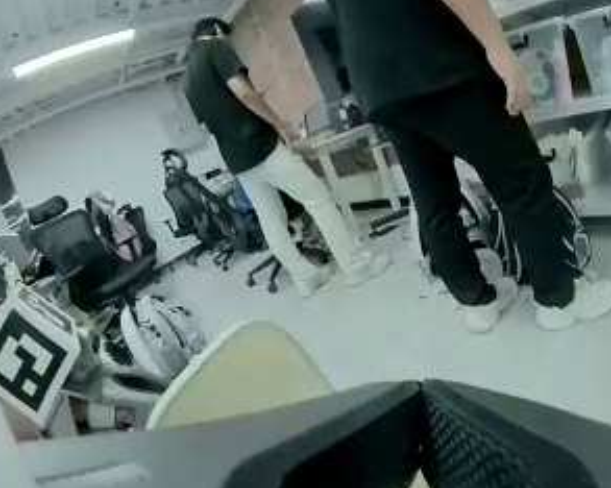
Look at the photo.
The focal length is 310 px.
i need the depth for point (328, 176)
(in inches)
Seen from the camera, point (328, 176) lies at a depth of 86.5in.
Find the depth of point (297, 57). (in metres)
Seen from the camera, point (297, 57) lies at a depth of 2.727m.
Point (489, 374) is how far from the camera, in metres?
From the viewpoint of this photo, point (489, 374) is 0.760m away.
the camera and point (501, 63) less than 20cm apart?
No
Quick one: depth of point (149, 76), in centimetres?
The camera is separated from point (149, 76) by 426.3cm.
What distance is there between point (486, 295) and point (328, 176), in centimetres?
A string stretched from point (486, 295) to point (328, 176) would measure 152.6cm.
